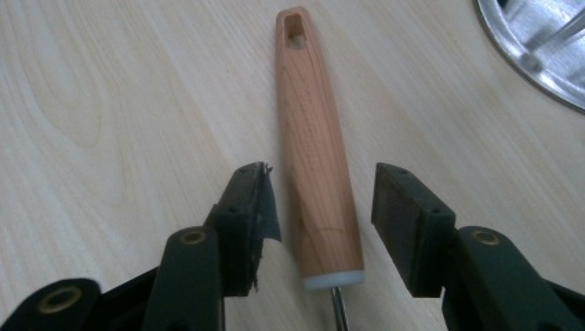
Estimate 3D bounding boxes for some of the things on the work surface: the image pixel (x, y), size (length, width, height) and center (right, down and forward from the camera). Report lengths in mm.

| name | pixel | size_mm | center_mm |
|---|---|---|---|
| wooden handle utensil | [327, 239] | [117, 22, 24] | [7, -15, 122] |

